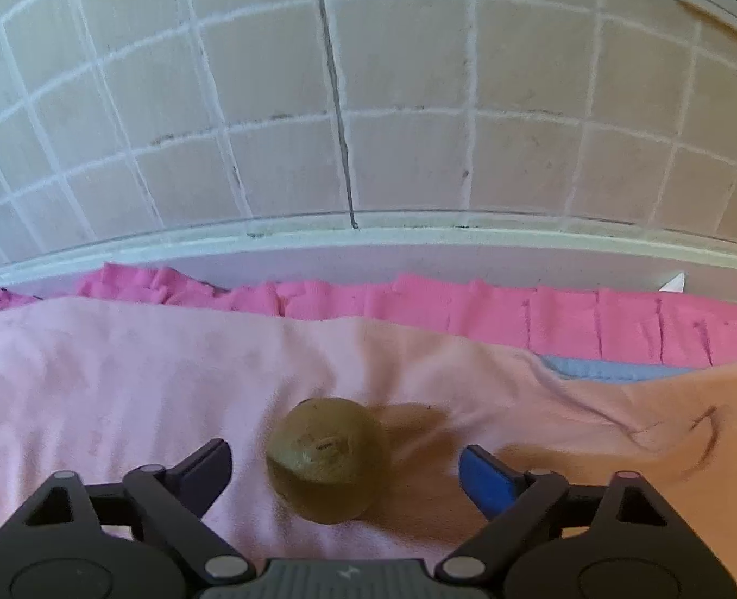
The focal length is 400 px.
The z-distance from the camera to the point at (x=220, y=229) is 28.9 cm.
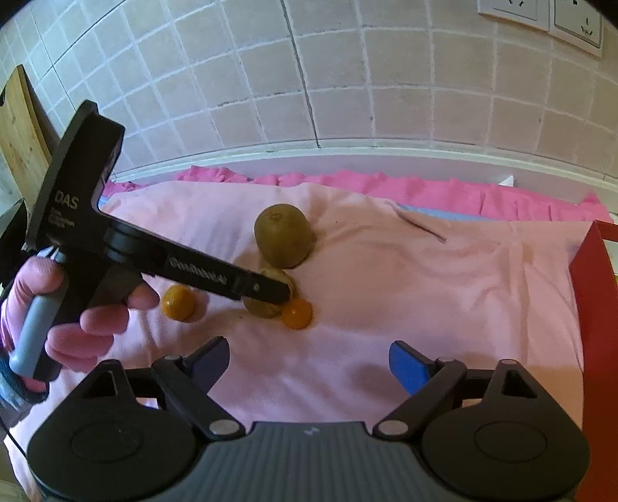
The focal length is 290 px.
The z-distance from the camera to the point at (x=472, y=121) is 27.5 cm.
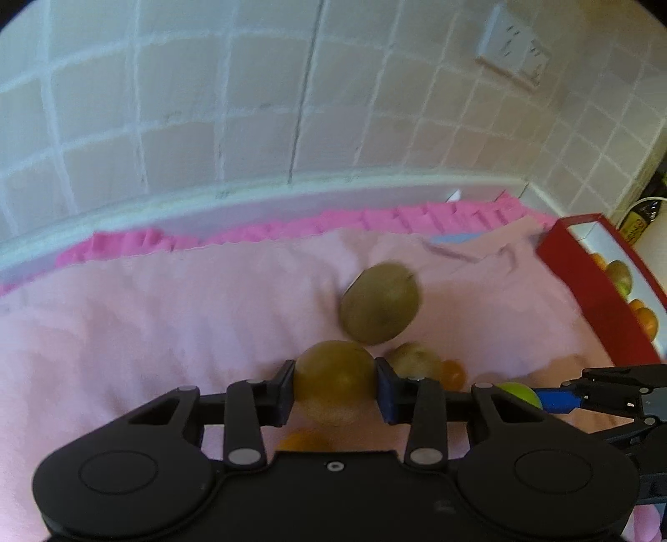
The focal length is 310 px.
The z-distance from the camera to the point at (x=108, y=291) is 19.0 cm.
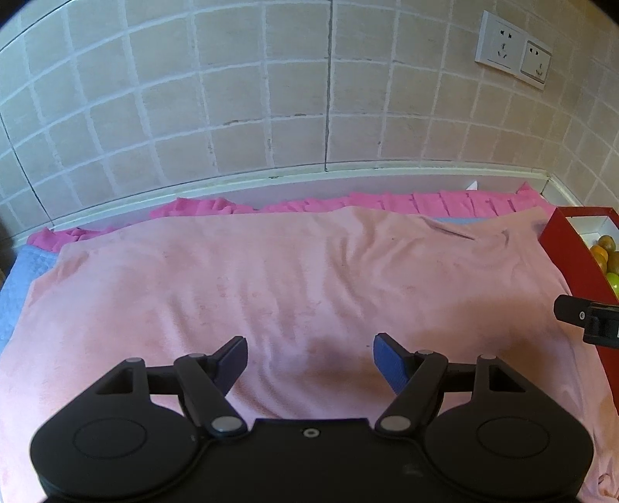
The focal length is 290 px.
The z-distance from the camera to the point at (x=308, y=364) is 23.6 cm.
